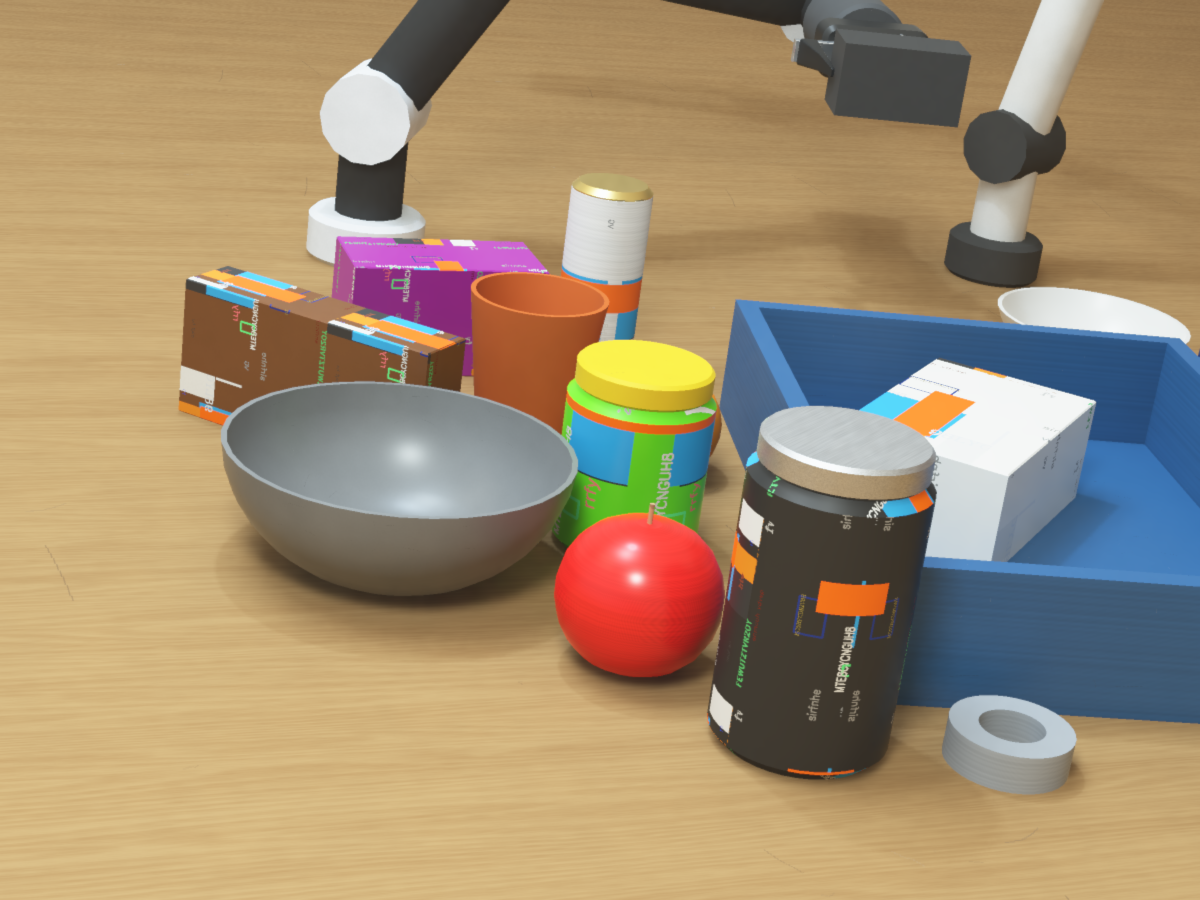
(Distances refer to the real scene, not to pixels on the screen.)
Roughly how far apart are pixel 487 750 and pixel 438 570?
0.12m

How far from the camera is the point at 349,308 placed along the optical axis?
1289 millimetres

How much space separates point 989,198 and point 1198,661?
0.76 m

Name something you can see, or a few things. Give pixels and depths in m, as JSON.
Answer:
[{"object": "jar", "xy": [637, 434], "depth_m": 1.167}]

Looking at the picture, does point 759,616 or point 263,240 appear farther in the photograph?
point 263,240

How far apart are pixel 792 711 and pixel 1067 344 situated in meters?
0.54

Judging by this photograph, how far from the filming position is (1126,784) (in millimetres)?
1044

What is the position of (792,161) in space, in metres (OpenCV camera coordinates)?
(0.183, -0.275, 2.116)

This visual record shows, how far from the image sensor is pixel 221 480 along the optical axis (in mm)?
1245

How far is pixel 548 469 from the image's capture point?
1.19m

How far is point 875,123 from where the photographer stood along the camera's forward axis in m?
2.32

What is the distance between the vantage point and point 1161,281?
1.88 metres

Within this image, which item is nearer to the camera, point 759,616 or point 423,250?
point 759,616

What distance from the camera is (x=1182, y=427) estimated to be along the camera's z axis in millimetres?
1421

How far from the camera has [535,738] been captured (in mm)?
1016

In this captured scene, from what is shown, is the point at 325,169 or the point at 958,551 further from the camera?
the point at 325,169

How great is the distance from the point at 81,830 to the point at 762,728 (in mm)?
303

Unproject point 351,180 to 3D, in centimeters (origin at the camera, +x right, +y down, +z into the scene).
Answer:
(-18.2, -19.7, 162.5)
